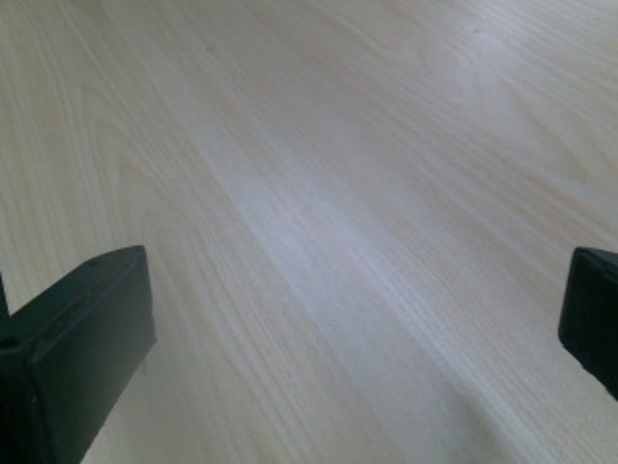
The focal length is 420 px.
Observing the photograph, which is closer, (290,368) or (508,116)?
(290,368)

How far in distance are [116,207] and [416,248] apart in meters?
0.142

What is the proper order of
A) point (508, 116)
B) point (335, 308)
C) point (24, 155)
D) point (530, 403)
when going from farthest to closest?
1. point (24, 155)
2. point (508, 116)
3. point (335, 308)
4. point (530, 403)

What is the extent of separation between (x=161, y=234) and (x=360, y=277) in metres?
0.092

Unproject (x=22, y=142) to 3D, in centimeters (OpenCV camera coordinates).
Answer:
(-16.3, -5.1, 24.0)

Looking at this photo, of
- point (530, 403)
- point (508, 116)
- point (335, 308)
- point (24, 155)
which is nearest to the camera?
point (530, 403)

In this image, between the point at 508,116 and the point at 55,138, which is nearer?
the point at 508,116

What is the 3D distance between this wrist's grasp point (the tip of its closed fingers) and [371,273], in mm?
57

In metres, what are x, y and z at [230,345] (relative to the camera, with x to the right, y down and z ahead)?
(-0.029, 0.043, 0.159)

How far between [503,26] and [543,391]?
0.654ft

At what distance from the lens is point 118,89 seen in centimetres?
25.4

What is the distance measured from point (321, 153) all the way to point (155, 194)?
83mm

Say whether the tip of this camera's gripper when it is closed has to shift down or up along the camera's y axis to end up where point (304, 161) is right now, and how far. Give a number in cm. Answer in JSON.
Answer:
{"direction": "up", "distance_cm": 4.0}

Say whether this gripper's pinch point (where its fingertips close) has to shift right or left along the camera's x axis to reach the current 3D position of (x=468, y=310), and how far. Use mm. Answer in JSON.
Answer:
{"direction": "right", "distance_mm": 48}

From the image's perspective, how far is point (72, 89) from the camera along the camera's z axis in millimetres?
261

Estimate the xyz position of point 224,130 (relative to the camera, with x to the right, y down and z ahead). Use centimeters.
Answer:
(-4.4, -5.3, 22.2)

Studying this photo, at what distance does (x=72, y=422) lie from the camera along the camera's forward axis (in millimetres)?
66

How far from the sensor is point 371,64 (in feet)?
0.767

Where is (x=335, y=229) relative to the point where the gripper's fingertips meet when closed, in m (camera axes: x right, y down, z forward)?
(0.000, -0.008, 0.068)

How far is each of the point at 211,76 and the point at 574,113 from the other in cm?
19.4

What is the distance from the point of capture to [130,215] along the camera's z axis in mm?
200

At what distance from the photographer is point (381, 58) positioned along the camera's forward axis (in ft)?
0.772

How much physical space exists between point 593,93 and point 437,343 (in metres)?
0.150

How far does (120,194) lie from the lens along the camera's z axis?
208 mm

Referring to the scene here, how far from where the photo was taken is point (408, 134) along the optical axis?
20.3cm

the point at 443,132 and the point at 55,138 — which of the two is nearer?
the point at 443,132

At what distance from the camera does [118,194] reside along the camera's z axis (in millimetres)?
208
